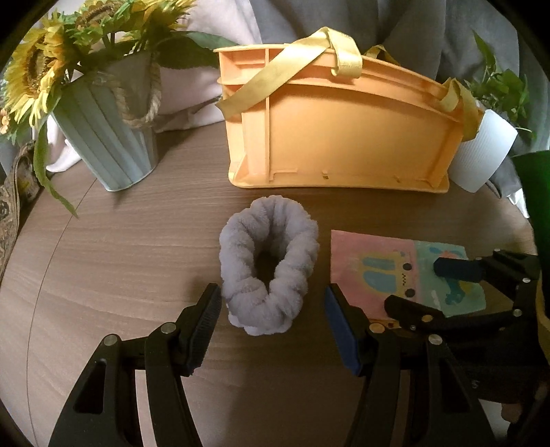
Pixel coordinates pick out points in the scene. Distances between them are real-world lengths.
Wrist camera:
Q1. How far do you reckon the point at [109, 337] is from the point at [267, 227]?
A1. 10.6 centimetres

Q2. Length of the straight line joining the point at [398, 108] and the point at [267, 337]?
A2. 21.7 centimetres

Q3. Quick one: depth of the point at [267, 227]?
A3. 12.8 centimetres

